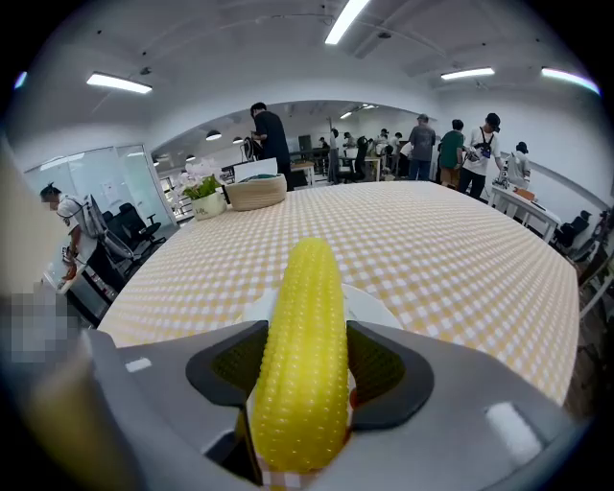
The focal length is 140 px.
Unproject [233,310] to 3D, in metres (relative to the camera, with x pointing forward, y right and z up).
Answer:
(0.154, -0.087, -0.074)

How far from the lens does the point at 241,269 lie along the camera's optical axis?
0.214 meters

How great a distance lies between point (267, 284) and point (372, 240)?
7.59 inches

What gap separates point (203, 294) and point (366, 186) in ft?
2.115

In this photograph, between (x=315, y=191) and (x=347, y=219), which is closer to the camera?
(x=347, y=219)

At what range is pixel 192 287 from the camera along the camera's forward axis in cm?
18.8

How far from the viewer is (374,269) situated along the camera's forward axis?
189 mm

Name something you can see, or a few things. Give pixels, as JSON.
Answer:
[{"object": "plate", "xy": [373, 308]}, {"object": "cob", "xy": [305, 317]}]

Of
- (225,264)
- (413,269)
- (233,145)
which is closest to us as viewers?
(413,269)

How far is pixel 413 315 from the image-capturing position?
126 millimetres

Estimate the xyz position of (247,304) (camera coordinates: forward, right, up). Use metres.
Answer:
(0.160, -0.071, -0.067)

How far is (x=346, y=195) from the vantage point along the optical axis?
1.574 ft

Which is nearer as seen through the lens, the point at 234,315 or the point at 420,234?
the point at 234,315

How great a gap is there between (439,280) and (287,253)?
234mm

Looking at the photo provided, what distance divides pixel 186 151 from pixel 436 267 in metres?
8.397

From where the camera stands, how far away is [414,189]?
51.5cm

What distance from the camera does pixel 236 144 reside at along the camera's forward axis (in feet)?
16.798

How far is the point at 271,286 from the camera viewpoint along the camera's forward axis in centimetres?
18.3
